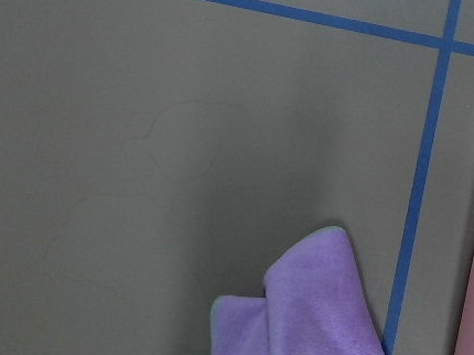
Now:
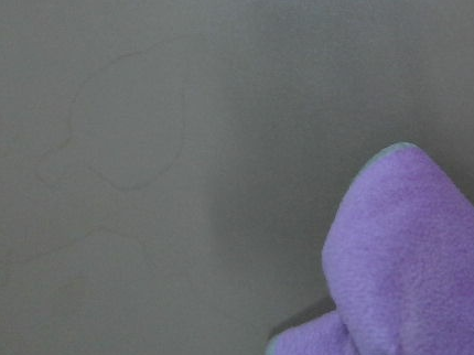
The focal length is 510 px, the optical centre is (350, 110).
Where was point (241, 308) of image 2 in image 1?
[205, 273]
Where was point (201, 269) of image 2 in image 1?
[192, 242]
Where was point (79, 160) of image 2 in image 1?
[149, 150]
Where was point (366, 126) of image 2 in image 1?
[315, 204]
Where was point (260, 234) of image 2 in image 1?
[232, 237]
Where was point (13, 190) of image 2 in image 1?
[105, 150]
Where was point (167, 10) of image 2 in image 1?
[234, 83]
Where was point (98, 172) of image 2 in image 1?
[157, 162]
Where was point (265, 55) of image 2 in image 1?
[277, 137]
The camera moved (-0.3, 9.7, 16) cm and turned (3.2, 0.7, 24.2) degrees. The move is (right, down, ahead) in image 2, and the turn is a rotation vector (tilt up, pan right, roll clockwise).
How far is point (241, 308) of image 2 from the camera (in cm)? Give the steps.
In image 1: (205, 273)
Lens distortion: small
With the camera's turn undone = (205, 273) rotated by (-3.2, -0.7, -24.2) degrees = (283, 353)
Disparity in y = 353 − 308 = 45 px
Pixels from centre = 353 − 110 = 243 px
Depth = (focal length × move down − pixels from centre × move ahead) ÷ disparity = (510 × 9.7 − 243 × 16) ÷ 45 = (4947 − 3888) ÷ 45 = 1059 ÷ 45 = 23.5 cm
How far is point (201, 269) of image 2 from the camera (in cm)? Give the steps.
In image 1: (192, 242)
Lens distortion: small
With the camera's turn undone = (192, 242) rotated by (-3.2, -0.7, -24.2) degrees = (258, 329)
Disparity in y = 329 − 269 = 60 px
Pixels from centre = 329 − 110 = 219 px
Depth = (focal length × move down − pixels from centre × move ahead) ÷ disparity = (510 × 9.7 − 219 × 16) ÷ 60 = (4947 − 3504) ÷ 60 = 1443 ÷ 60 = 24.1 cm
